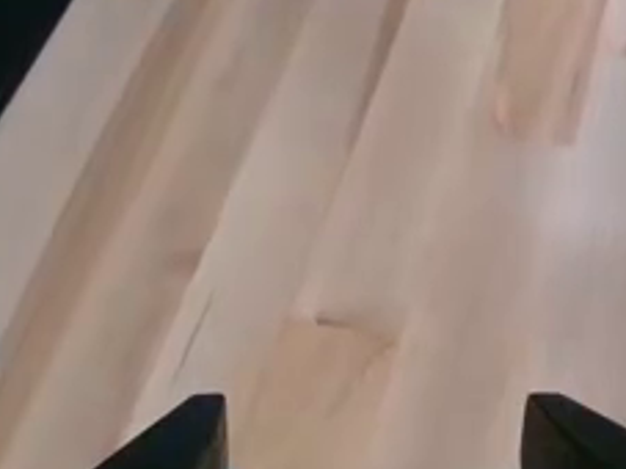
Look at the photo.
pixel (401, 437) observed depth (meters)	0.30
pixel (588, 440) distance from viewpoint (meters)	0.09
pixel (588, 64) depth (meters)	0.37
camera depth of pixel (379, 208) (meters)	0.36
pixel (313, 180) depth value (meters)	0.38
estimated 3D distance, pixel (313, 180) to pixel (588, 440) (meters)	0.29
